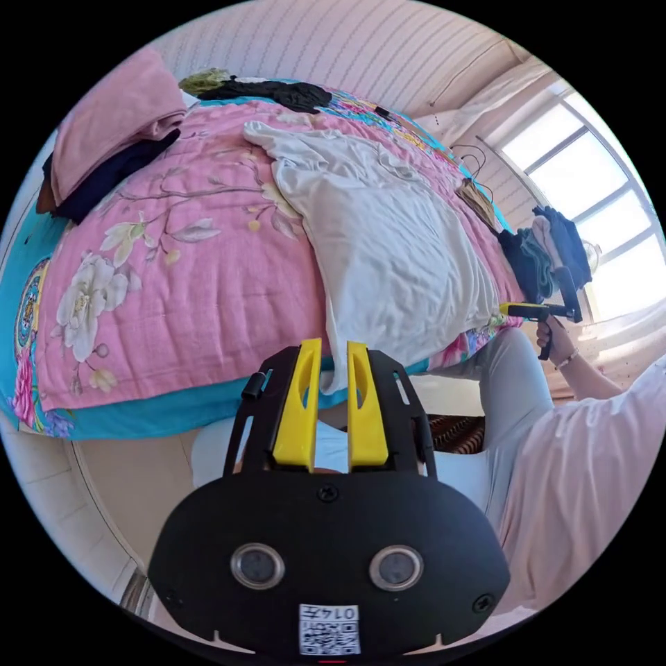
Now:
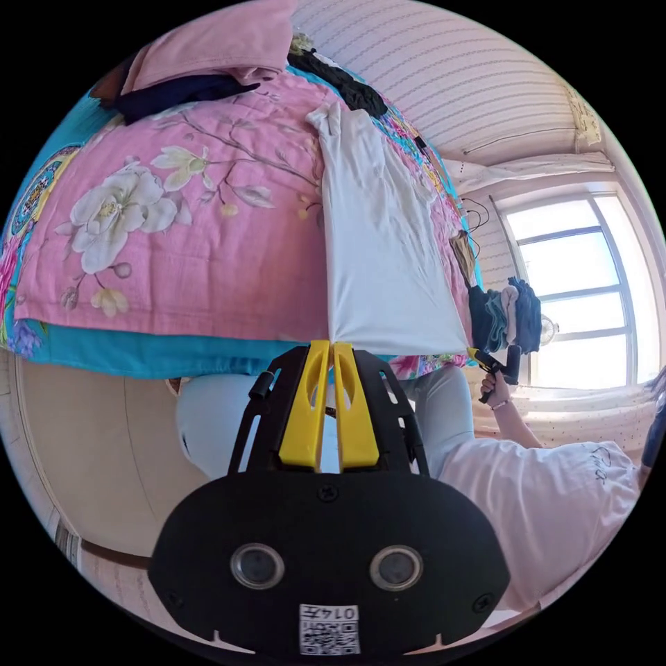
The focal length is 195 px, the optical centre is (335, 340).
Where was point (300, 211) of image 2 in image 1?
[250, 223]
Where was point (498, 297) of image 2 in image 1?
[531, 234]
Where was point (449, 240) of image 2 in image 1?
[455, 191]
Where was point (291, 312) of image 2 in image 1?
[268, 336]
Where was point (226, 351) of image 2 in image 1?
[217, 397]
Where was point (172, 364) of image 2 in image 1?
[181, 419]
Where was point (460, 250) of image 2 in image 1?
[471, 198]
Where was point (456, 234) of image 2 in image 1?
[460, 184]
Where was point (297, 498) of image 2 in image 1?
on the gripper
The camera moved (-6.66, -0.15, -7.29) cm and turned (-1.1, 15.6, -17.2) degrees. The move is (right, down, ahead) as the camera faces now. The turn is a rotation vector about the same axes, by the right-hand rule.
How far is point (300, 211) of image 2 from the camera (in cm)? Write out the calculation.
Same point in image 1: (250, 223)
Lens distortion: too large to triangulate
Depth by eye ≈ 26.5 cm
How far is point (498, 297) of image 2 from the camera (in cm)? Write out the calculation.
Same point in image 1: (531, 234)
Lens distortion: too large to triangulate
Depth by eye ≈ 80.2 cm
